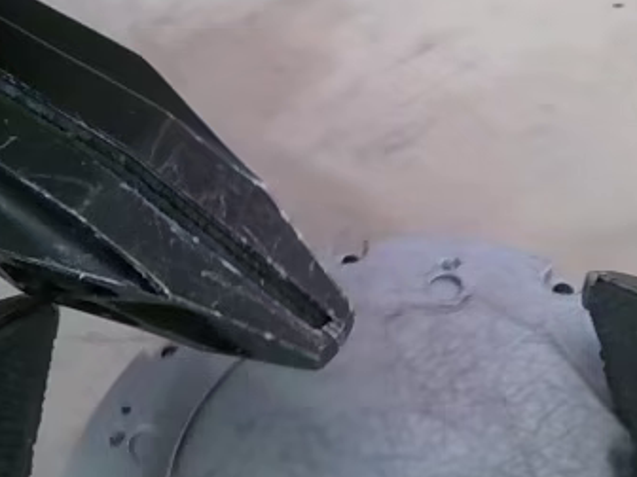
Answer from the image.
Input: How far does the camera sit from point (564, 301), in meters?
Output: approx. 0.105 m
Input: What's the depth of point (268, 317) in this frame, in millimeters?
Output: approx. 86 mm
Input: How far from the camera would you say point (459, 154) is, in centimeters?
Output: approx. 16.7 cm
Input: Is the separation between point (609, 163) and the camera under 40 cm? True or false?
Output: true
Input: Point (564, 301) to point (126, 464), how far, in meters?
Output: approx. 0.062 m
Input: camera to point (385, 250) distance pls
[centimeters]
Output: approx. 11.1 cm
